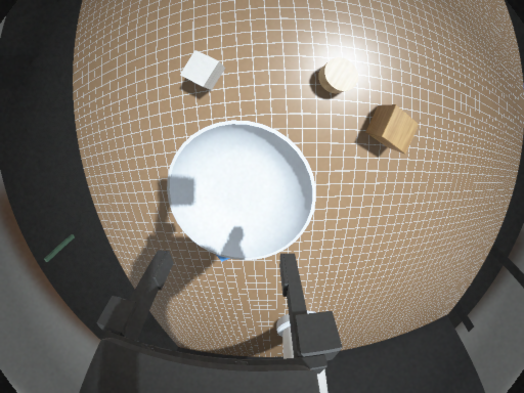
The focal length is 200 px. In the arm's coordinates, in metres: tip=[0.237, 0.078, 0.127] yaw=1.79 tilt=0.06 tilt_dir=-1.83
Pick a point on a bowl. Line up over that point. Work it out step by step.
Bowl: at (241, 189)
Spot straight below the gripper: (243, 193)
Gap right in the picture ≈ -0.003 m
Gap up in the picture ≈ 0.005 m
Picture right, in the arm's axes = (cos(yaw), sin(yaw)) = (cos(1.79), sin(1.79)) = (-0.217, 0.976)
Picture up, in the arm's axes = (-sin(yaw), cos(yaw)) = (-0.976, -0.217)
Move = gap right × picture right + gap up × picture up = -0.003 × (-0.217, 0.976) + 0.005 × (-0.976, -0.217) = (-0.004, -0.004) m
New position = tip + move = (0.237, 0.078) + (-0.004, -0.004) = (0.233, 0.074) m
Length of the move = √((-0.004)² + (-0.004)²) = 0.006 m
Lined up to begin with (within 0.02 m)? 0.006 < 0.02, so yes
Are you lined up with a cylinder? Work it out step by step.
Cylinder: at (338, 76)
Spot straight below the gripper: (243, 193)
Gap right in the picture ≈ 0.090 m
Gap up in the picture ≈ 0.123 m
Picture right, in the arm's axes = (cos(yaw), sin(yaw)) = (cos(1.79), sin(1.79)) = (-0.217, 0.976)
Picture up, in the arm's axes = (-sin(yaw), cos(yaw)) = (-0.976, -0.217)
Move = gap right × picture right + gap up × picture up = 0.090 × (-0.217, 0.976) + 0.123 × (-0.976, -0.217) = (-0.140, 0.061) m
New position = tip + move = (0.237, 0.078) + (-0.140, 0.061) = (0.097, 0.139) m
Length of the move = √((-0.140)² + 0.061²) = 0.153 m
Lined up (within 0.02 m)? 0.153 ≥ 0.02, so no
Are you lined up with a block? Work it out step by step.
Block: at (203, 70)
Spot straight below the gripper: (243, 193)
Gap right in the picture ≈ -0.030 m
Gap up in the picture ≈ 0.129 m
Picture right, in the arm's axes = (cos(yaw), sin(yaw)) = (cos(1.79), sin(1.79)) = (-0.217, 0.976)
Picture up, in the arm's axes = (-sin(yaw), cos(yaw)) = (-0.976, -0.217)
Move = gap right × picture right + gap up × picture up = -0.030 × (-0.217, 0.976) + 0.129 × (-0.976, -0.217) = (-0.119, -0.057) m
New position = tip + move = (0.237, 0.078) + (-0.119, -0.057) = (0.118, 0.021) m
Length of the move = √((-0.119)² + (-0.057)²) = 0.132 m
Lined up (within 0.02 m)? 0.132 ≥ 0.02, so no
